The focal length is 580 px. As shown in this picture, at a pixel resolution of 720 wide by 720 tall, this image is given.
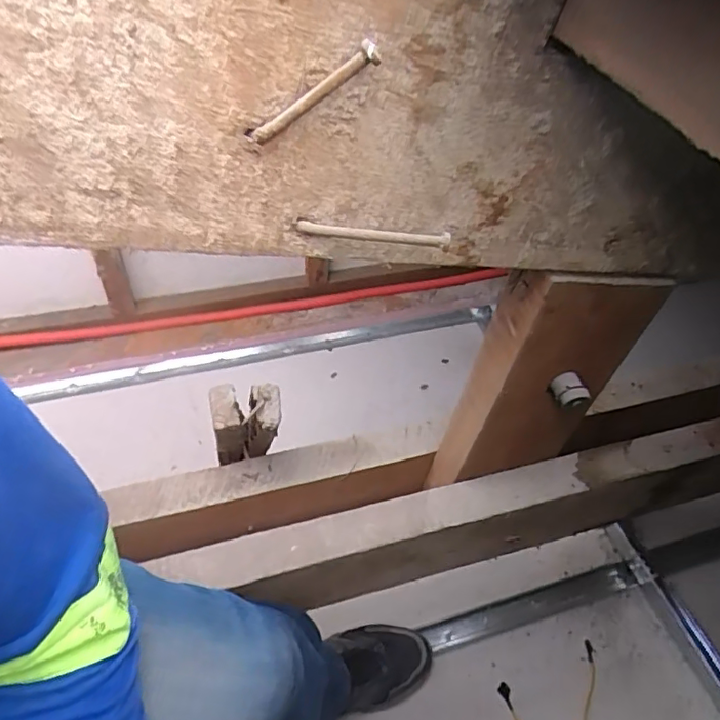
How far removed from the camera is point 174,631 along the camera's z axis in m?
0.373

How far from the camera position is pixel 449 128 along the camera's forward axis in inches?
10.50

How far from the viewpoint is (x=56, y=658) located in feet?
0.920

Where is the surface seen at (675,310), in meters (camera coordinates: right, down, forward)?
(0.421, -0.066, 0.769)

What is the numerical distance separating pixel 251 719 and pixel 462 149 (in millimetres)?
367

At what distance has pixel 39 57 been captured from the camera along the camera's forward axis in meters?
0.200

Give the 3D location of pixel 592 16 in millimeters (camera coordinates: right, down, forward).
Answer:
(97, -144, 241)

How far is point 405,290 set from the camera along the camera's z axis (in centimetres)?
142.3

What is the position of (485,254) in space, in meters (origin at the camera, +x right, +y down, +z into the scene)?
(0.074, -0.062, 0.339)

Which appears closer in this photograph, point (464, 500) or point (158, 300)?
point (464, 500)

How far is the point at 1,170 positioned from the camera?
222mm

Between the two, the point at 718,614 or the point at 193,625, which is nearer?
the point at 193,625

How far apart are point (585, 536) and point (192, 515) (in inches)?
30.95

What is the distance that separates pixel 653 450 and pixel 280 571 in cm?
41.3

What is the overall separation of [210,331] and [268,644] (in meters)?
0.971

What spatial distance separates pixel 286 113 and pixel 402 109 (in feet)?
0.177

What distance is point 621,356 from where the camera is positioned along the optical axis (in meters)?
0.475

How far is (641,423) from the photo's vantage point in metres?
0.678

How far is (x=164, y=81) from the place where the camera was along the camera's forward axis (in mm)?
217

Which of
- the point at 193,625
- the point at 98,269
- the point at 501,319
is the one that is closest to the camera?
the point at 193,625

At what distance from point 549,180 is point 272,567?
0.383 metres

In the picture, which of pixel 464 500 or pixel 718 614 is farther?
pixel 718 614

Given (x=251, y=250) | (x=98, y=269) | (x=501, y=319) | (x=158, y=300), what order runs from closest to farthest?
(x=251, y=250), (x=501, y=319), (x=98, y=269), (x=158, y=300)
